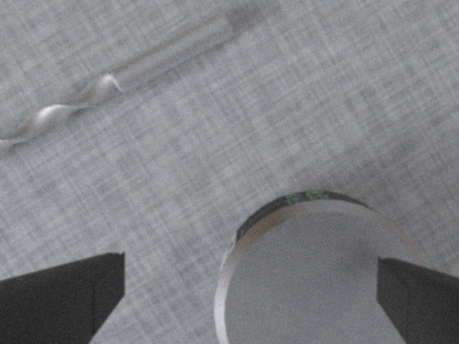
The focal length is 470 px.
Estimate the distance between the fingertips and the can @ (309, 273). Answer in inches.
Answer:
1.0 inches
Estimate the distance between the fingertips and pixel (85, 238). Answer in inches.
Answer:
3.4 inches
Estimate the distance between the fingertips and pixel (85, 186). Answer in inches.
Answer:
3.5 inches
